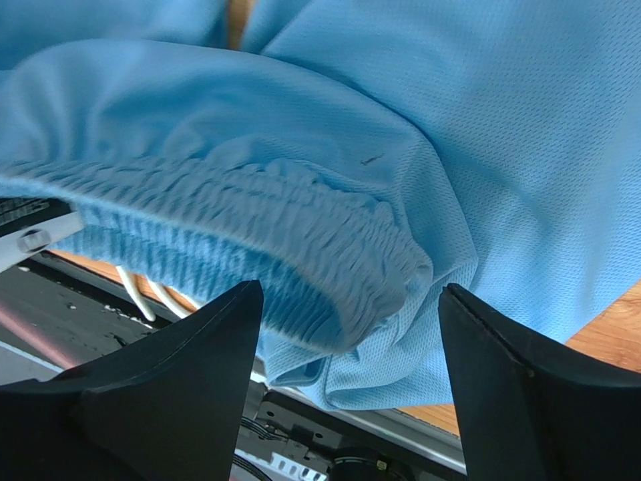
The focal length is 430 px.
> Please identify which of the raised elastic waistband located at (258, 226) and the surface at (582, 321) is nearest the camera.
It's the raised elastic waistband located at (258, 226).
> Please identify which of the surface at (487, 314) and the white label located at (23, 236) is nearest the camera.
It's the surface at (487, 314).
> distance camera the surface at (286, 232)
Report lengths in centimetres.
It's 14.0 cm away.
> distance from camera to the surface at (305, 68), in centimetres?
It's roughly 16.3 cm from the lens.
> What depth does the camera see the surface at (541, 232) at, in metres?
I'd say 0.166 m.
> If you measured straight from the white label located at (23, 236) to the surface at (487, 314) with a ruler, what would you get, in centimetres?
That's roughly 15.5 cm.
